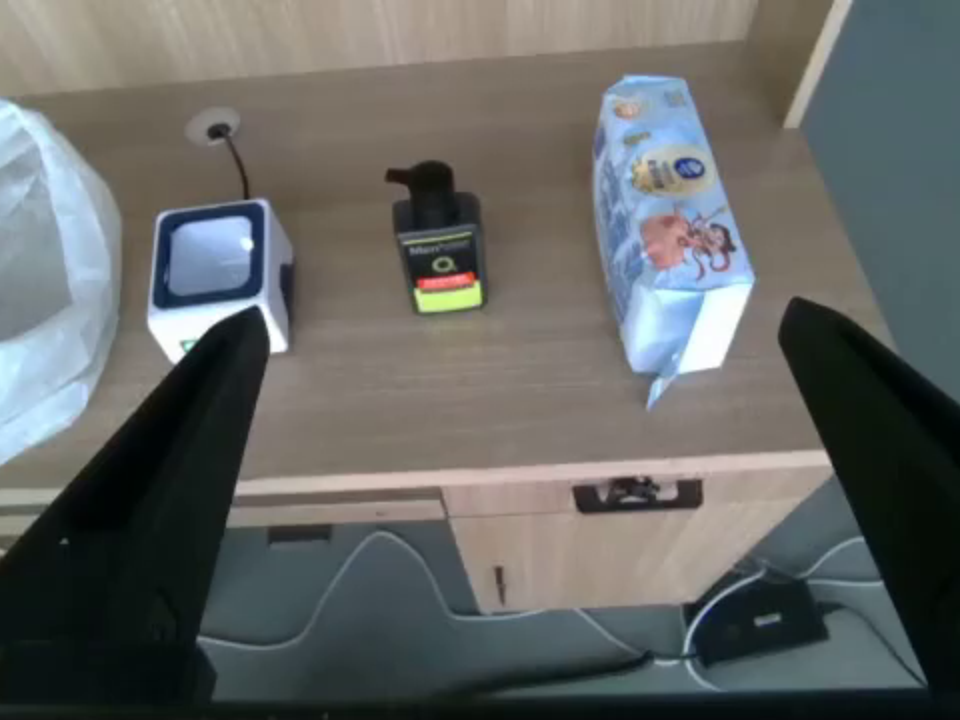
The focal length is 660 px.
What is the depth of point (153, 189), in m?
0.647
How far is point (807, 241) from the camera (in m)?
0.566
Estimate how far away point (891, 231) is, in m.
1.490
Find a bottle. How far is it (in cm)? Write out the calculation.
Pixel: (439, 217)
Opposite edges: (398, 242), (481, 230)
Size in pixels = sqrt((481 - 398)**2 + (242 - 230)**2) = 84 px
Actual size ~ 5.9 cm
Distance = focal length * actual size / size in pixels = 660 * 5.9 / 84 = 46.4 cm
